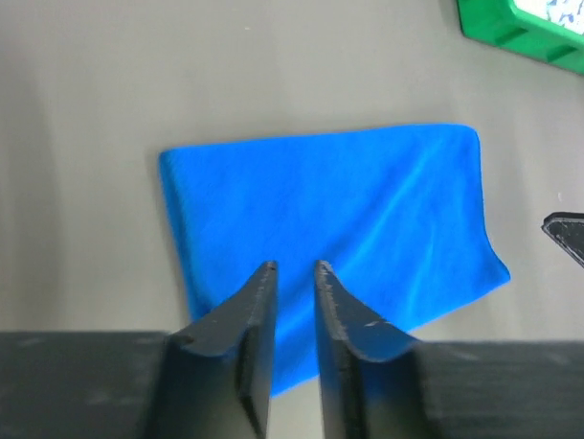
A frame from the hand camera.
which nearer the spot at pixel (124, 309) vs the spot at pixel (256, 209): The spot at pixel (124, 309).
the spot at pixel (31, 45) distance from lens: 203 mm.
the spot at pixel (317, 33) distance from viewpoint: 310 mm.
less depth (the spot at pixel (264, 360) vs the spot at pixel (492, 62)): The spot at pixel (264, 360).
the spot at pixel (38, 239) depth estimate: 194 mm.
